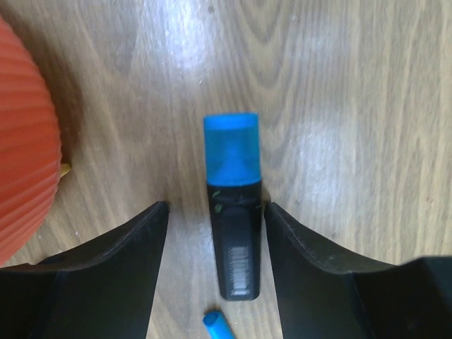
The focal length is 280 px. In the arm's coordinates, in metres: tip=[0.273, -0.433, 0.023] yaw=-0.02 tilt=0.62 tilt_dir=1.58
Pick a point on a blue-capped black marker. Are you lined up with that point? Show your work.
Blue-capped black marker: pixel (231, 134)
Going straight down, the gripper lands at: (216, 207)
Offset right in the picture: about 0.009 m
Offset up in the picture: about 0.040 m
Picture right, in the arm's axes = (cos(yaw), sin(yaw)) = (cos(-0.02), sin(-0.02)) = (1.000, -0.020)
Picture up, in the arm's axes = (-sin(yaw), cos(yaw)) = (0.020, 1.000)
Move = offset right * picture right + offset up * picture up = 0.009 * (1.000, -0.020) + 0.040 * (0.020, 1.000) = (0.010, 0.040) m
Target = tip + move = (0.273, -0.433) + (0.010, 0.040) = (0.283, -0.393) m
Distance to move = sqrt(0.010^2 + 0.040^2) = 0.041 m
Lined up (within 0.02 m)? 0.041 >= 0.02, so no
